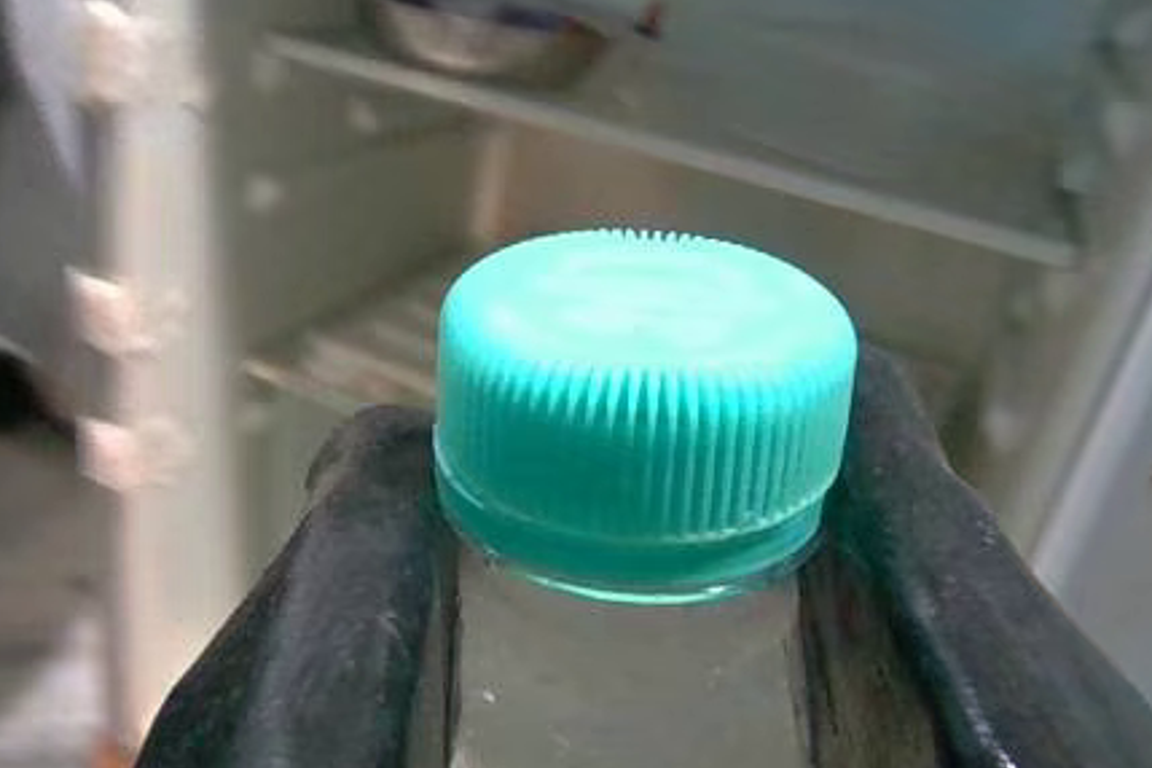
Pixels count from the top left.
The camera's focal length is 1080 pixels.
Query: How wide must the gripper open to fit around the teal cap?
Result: Close to 2.7cm.
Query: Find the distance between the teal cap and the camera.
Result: Somewhere near 6.4cm.
